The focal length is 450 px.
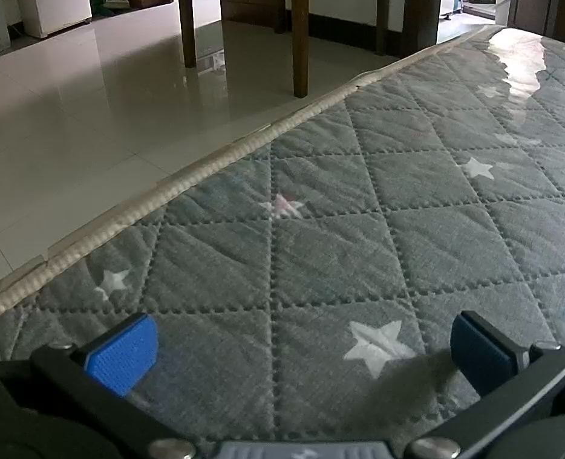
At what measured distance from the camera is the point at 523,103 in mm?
309

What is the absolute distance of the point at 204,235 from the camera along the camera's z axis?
204mm

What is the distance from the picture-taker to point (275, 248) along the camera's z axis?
7.73 inches

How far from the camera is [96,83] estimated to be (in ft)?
6.94

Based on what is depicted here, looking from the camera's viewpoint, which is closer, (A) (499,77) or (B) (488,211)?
(B) (488,211)

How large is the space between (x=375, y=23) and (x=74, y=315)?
2.44 metres

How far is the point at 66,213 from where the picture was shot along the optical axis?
129.0cm

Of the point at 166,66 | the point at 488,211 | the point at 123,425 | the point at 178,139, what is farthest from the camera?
the point at 166,66

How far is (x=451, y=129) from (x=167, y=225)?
7.33 inches

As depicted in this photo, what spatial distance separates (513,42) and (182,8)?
1.90 meters

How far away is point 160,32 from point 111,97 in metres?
1.09

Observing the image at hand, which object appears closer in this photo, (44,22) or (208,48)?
(208,48)

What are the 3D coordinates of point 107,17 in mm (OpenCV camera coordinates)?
(-1485, -1750, 3294)

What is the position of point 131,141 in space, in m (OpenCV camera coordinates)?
(-0.571, -0.329, 1.623)

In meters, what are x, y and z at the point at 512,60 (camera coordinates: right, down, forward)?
(0.228, -0.168, 0.389)

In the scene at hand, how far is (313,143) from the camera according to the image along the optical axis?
263 millimetres

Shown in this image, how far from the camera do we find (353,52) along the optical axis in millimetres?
2337

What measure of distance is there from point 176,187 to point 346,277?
0.346 ft

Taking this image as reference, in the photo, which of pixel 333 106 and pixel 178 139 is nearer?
pixel 333 106

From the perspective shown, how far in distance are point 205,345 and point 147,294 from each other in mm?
37

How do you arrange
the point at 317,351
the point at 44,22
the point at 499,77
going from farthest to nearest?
the point at 44,22
the point at 499,77
the point at 317,351

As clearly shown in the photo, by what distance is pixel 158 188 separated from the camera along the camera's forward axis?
0.23 m

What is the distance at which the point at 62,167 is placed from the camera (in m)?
1.49
